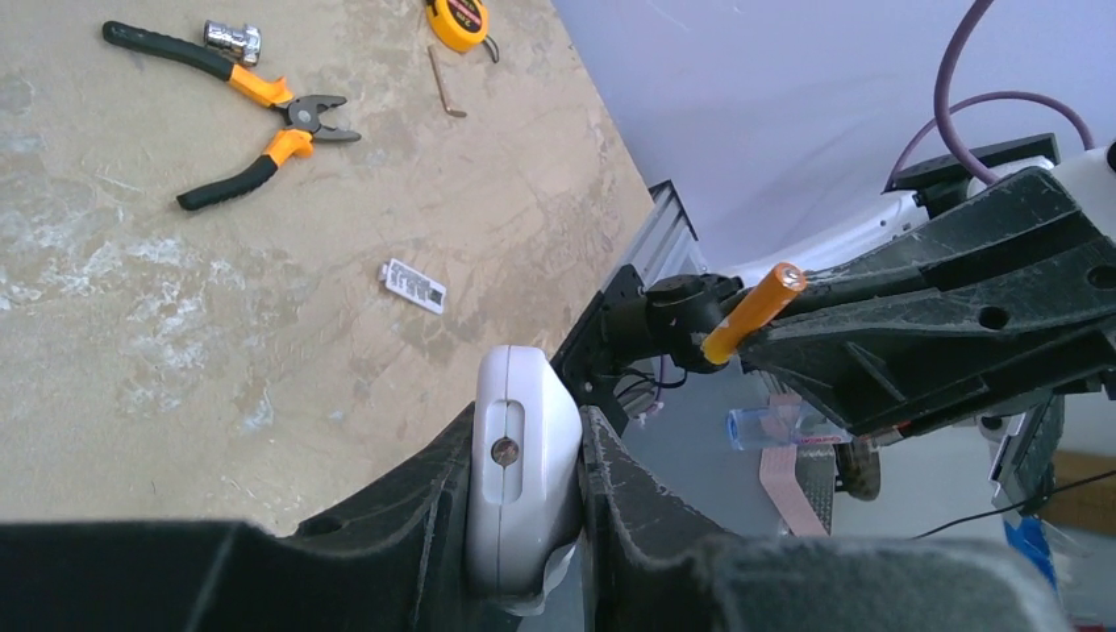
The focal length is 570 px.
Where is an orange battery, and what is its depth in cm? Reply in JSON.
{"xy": [781, 286], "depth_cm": 16.2}
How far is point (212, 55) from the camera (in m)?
0.326
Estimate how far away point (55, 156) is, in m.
0.271
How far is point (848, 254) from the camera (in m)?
0.508
